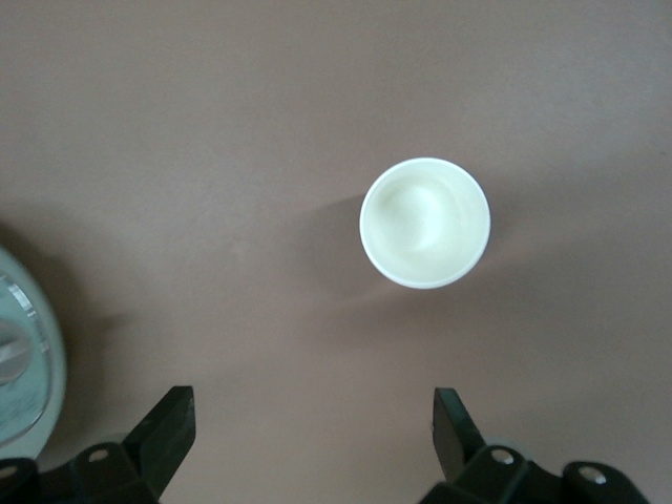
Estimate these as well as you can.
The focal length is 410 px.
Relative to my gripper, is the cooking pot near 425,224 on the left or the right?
Right for the cooking pot near 425,224.
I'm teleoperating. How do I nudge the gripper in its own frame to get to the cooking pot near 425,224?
Shift 7.8 centimetres right, 7.4 centimetres up and 16.3 centimetres forward.
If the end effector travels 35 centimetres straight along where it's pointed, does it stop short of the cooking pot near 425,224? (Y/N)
N
